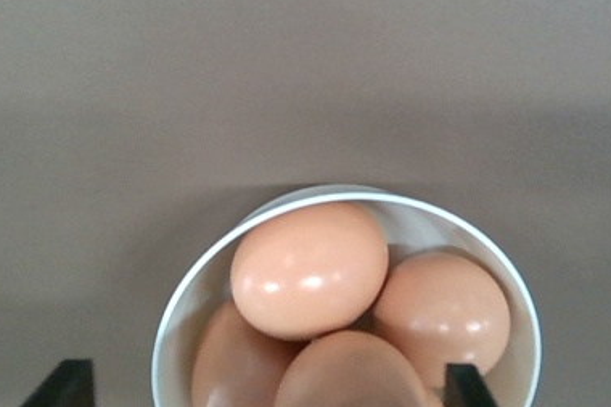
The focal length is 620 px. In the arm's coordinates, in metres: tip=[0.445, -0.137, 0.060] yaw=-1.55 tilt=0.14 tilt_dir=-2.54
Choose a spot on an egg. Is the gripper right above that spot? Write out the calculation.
Egg: at (309, 269)
Spot straight below the gripper: (273, 341)
Gap right in the image ≈ 0.011 m
Gap up in the image ≈ 0.023 m
Image right, in the arm's axes = (cos(yaw), sin(yaw)) = (cos(-1.55), sin(-1.55)) = (0.021, -1.000)
Image up, in the arm's axes = (-sin(yaw), cos(yaw)) = (1.000, 0.021)
Move = gap right × image right + gap up × image up = 0.011 × (0.021, -1.000) + 0.023 × (1.000, 0.021) = (0.023, -0.011) m
Target = tip + move = (0.445, -0.137) + (0.023, -0.011) = (0.468, -0.148) m
Length of the move = √(0.023² + (-0.011)²) = 0.025 m
Lined up (within 0.02 m)? 0.025 ≥ 0.02, so no
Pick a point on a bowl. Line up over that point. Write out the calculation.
Bowl: at (417, 226)
Spot straight below the gripper: (273, 341)
Gap right in the image ≈ 0.049 m
Gap up in the image ≈ 0.026 m
Image right, in the arm's axes = (cos(yaw), sin(yaw)) = (cos(-1.55), sin(-1.55)) = (0.021, -1.000)
Image up, in the arm's axes = (-sin(yaw), cos(yaw)) = (1.000, 0.021)
Move = gap right × image right + gap up × image up = 0.049 × (0.021, -1.000) + 0.026 × (1.000, 0.021) = (0.027, -0.048) m
Target = tip + move = (0.445, -0.137) + (0.027, -0.048) = (0.472, -0.185) m
Length of the move = √(0.027² + (-0.048)²) = 0.055 m
Lined up before the move (within 0.02 m)? 0.055 ≥ 0.02, so no
